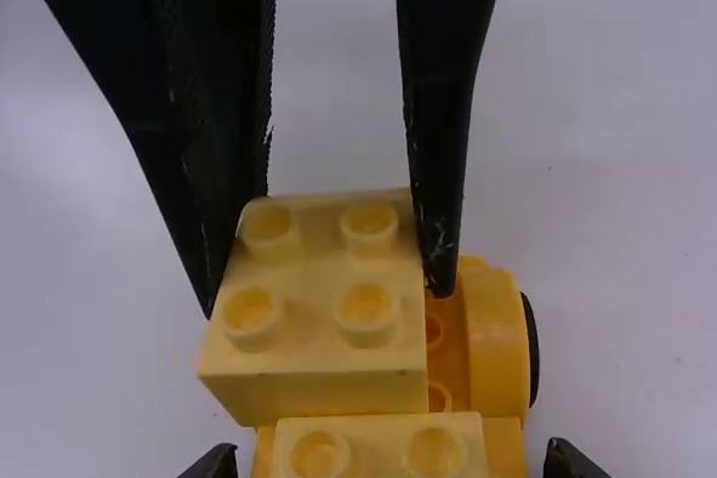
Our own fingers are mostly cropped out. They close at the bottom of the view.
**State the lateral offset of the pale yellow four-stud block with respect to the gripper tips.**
left 0.013 m

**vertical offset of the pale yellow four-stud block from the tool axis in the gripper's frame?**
up 0.039 m

